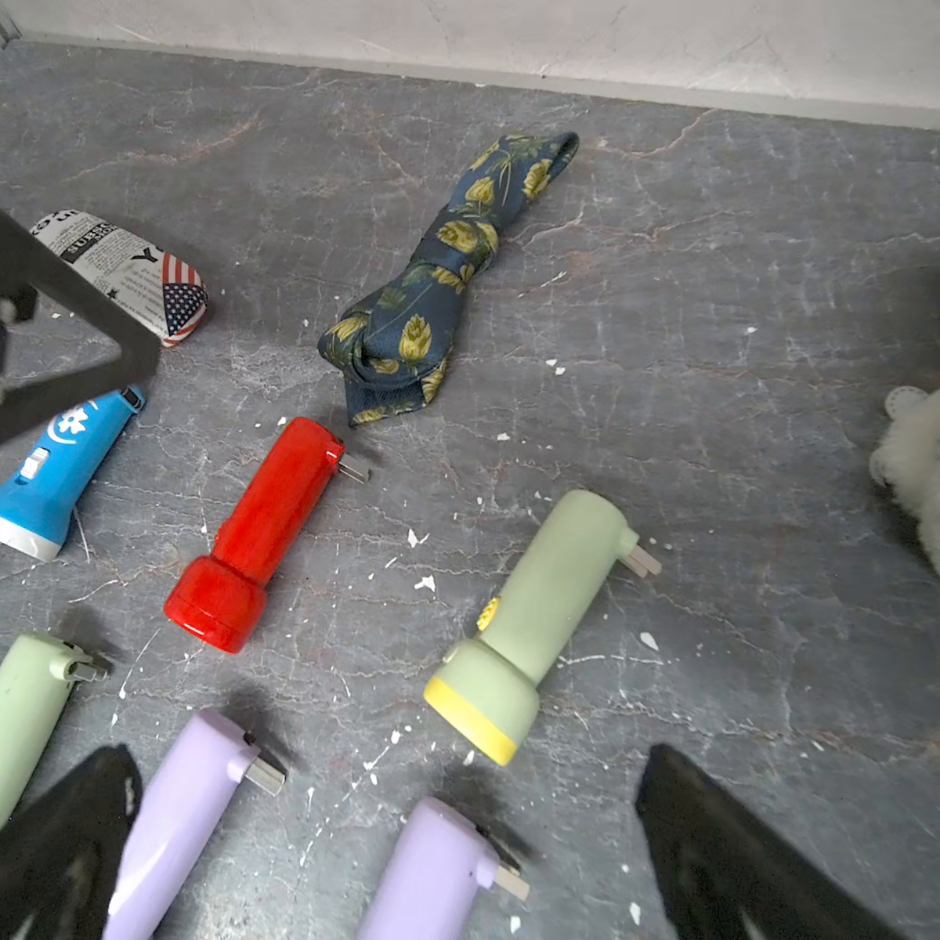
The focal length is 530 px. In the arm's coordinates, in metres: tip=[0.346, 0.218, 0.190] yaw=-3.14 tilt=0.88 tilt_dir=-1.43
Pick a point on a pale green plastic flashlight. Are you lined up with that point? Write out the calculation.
Pale green plastic flashlight: pixel (481, 690)
Where the gripper would land if lowered straight down: (456, 737)
Offset right in the picture ≈ 0.014 m
Offset up in the picture ≈ 0.019 m
Picture right, in the arm's axes = (cos(yaw), sin(yaw)) = (cos(-3.14), sin(-3.14)) = (-1.000, -0.002)
Picture up, in the arm's axes = (-sin(yaw), cos(yaw)) = (0.002, -1.000)
Move = offset right × picture right + offset up × picture up = 0.014 × (-1.000, -0.002) + 0.019 × (0.002, -1.000) = (-0.014, -0.019) m
New position = tip + move = (0.346, 0.218) + (-0.014, -0.019) = (0.332, 0.199) m
Distance to move = √((-0.014)² + (-0.019)²) = 0.024 m
Lined up (within 0.02 m)? 0.024 ≥ 0.02, so no
